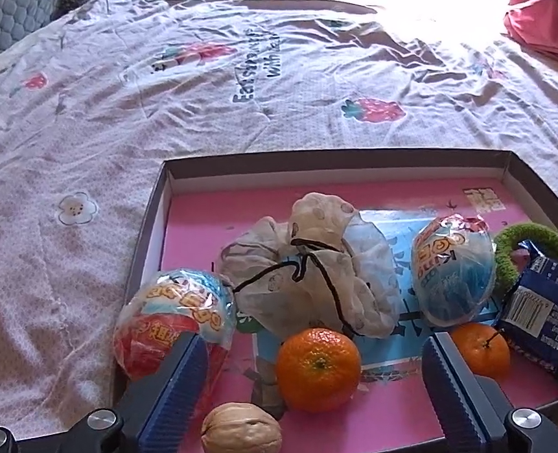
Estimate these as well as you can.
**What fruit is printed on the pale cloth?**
Strawberries

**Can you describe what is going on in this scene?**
A shallow box with a pink and blue bottom sits on a pale printed cloth, with dark gripper fingers reaching in from the bottom of the view. It holds a mix of small things, including orange citrus fruits, a sheer tied pouch, shiny plastic-wrapped egg shapes and a dark blue packet. A walnut is also in view near the gripper.

**Depth of the shallow tray seen at column 526, row 173 from the viewer, in millimeters?**
Close to 295 millimeters.

**I need to know if the point seen at column 552, row 309 is closer than 400 millimeters to the camera. Reply YES or NO.**
YES.

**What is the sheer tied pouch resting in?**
The shallow box

**The point seen at column 552, row 309 and the white drawstring bag seen at column 319, row 273: distance, in millimeters?**
approx 129 millimeters

